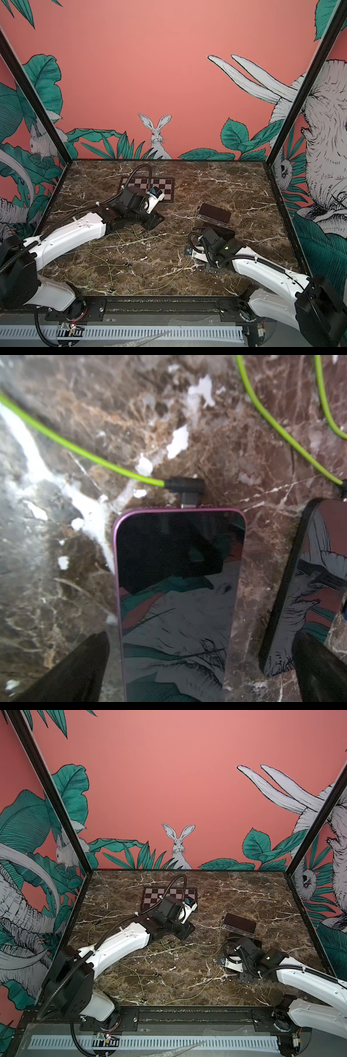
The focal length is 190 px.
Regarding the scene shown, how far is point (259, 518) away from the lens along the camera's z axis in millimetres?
118

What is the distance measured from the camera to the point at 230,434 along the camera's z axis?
99mm

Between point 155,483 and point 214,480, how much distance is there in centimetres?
3.3

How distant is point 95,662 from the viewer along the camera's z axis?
0.291 ft

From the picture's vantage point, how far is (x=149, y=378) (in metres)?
0.085

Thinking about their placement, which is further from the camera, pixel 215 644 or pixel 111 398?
pixel 215 644

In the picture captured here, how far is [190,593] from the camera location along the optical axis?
4.38 inches

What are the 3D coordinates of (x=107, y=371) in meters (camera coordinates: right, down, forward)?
(-0.025, -0.057, 0.082)

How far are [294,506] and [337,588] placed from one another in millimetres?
92

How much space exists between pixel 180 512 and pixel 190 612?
0.059 metres

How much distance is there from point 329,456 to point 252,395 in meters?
0.069

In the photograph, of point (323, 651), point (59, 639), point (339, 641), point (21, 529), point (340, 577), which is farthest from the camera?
point (339, 641)

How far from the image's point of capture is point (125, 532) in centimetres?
9.2

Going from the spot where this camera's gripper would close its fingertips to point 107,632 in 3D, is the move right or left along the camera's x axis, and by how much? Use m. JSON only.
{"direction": "left", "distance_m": 0.051}

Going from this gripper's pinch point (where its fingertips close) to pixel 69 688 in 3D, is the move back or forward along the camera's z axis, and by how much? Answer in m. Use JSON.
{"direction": "back", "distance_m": 0.021}

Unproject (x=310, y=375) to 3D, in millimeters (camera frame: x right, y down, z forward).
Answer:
(75, -77, 98)

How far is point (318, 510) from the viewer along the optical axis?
118 millimetres

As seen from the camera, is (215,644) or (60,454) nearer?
(60,454)

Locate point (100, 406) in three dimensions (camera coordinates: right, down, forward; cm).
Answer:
(-2.9, -4.6, 8.5)

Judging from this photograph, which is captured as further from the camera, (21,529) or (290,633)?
(290,633)

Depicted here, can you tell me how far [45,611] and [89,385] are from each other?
99 millimetres

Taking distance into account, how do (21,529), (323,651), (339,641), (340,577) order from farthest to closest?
(339,641) > (340,577) > (21,529) > (323,651)

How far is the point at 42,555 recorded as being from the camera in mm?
98

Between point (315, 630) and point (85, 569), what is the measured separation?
19.3cm

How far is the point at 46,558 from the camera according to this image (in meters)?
0.098

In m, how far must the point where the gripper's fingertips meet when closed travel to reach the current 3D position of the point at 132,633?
0.040

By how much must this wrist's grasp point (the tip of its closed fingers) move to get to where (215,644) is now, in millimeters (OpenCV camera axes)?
(17, 23, 38)
